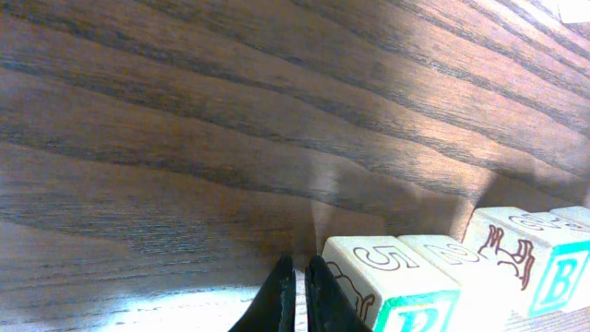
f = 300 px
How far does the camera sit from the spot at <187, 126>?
Seen from the camera, the spot at <187, 126> lies at a depth of 7.1 cm.

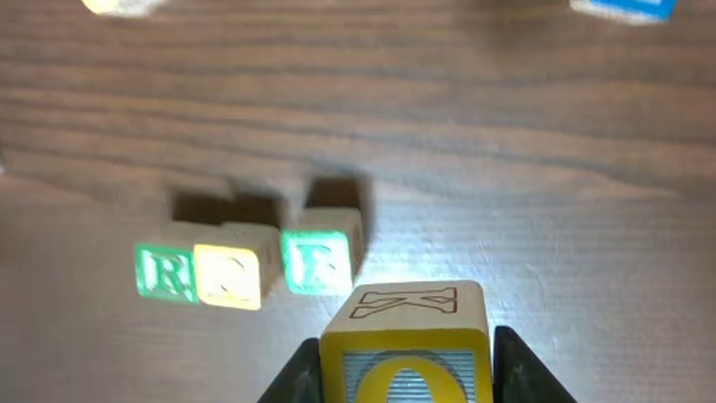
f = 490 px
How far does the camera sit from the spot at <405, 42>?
Seen from the camera, the spot at <405, 42> lies at a depth of 21.0 cm.

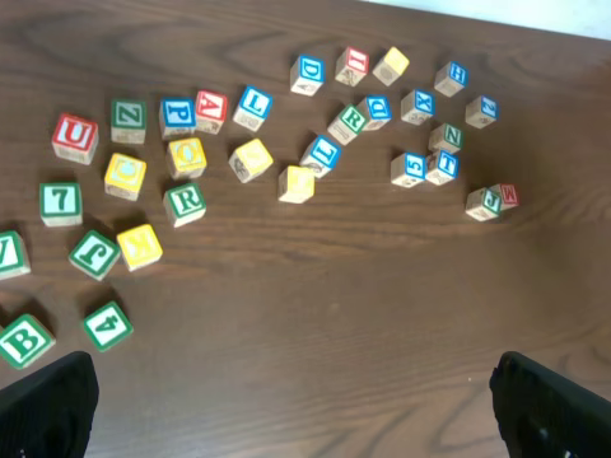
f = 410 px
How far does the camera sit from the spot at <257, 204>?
Seen from the camera, the spot at <257, 204> lies at a depth of 44.3 cm.

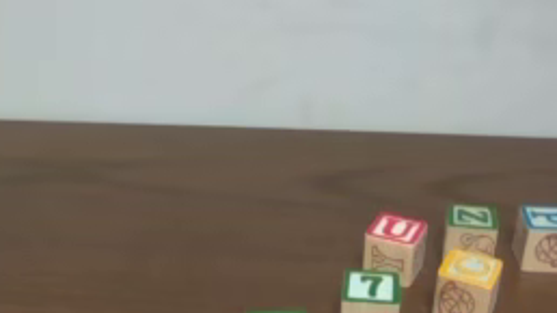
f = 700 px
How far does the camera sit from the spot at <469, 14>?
Seen from the camera, the spot at <469, 14> lies at a depth of 57.7 cm.

